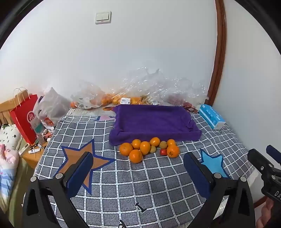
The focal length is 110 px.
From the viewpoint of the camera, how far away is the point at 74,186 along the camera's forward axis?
6.2cm

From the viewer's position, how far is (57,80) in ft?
1.685

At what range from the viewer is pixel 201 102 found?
27.62 inches

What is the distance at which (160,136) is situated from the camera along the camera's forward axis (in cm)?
36.8

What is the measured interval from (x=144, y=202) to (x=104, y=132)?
280mm

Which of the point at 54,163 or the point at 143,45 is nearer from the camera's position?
the point at 54,163

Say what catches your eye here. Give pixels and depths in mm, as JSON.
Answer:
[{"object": "fruits", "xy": [149, 148], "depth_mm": 323}]

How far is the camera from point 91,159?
10.1 cm

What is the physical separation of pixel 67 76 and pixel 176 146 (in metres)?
0.698

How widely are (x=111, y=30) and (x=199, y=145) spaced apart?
702 mm

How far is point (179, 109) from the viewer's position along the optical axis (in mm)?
542

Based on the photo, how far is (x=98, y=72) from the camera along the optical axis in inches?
21.57

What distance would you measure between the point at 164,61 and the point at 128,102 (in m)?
0.334

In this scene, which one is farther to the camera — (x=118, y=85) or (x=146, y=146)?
(x=118, y=85)

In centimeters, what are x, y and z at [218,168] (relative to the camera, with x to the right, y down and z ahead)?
(28.1, 16.5, 27.5)

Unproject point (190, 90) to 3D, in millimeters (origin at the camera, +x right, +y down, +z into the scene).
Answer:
(349, -210, 639)

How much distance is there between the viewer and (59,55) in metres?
0.427

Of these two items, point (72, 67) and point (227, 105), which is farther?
point (227, 105)
